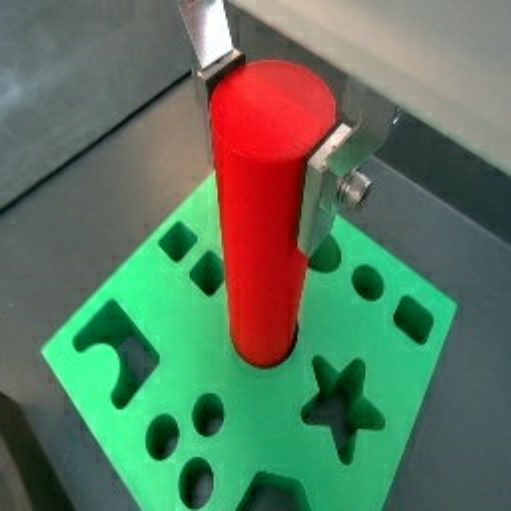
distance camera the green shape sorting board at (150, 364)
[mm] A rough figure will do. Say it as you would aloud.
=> two hundred seventy millimetres
